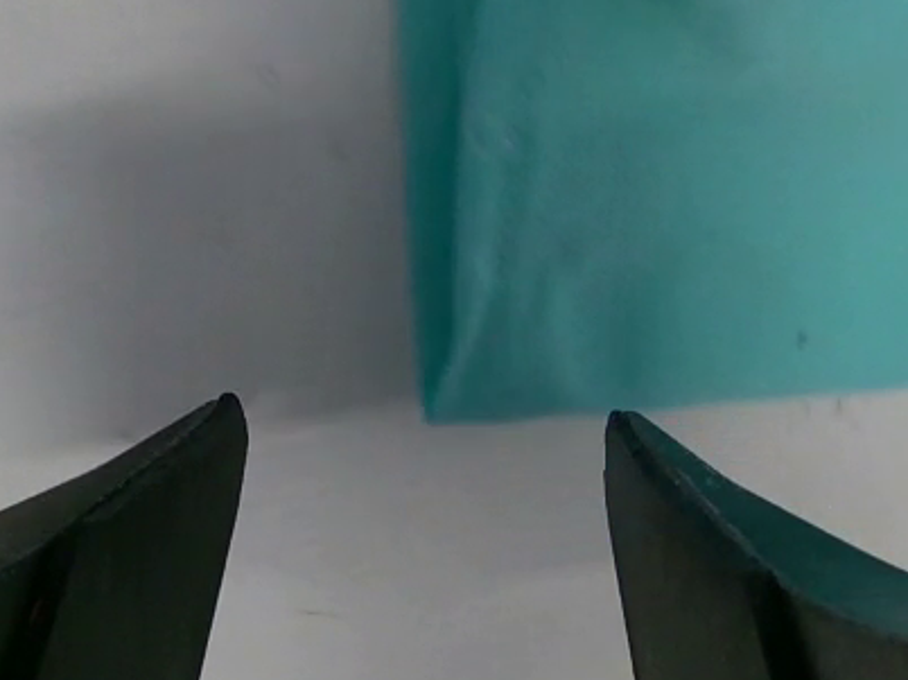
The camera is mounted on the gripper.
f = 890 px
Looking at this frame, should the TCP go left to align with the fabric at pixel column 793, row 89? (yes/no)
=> no
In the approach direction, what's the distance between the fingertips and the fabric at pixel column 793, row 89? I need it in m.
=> 0.043 meters
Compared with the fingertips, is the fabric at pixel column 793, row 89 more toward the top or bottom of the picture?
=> top
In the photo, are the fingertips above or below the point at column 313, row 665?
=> above
